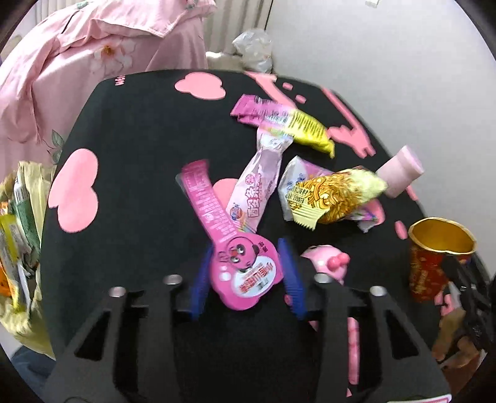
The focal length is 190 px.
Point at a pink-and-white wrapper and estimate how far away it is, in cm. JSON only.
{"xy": [257, 182], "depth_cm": 15.1}
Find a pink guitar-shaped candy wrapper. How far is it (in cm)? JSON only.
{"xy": [245, 267], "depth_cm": 10.6}
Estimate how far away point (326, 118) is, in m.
0.283
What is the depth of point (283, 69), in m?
1.306
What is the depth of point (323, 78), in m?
0.905
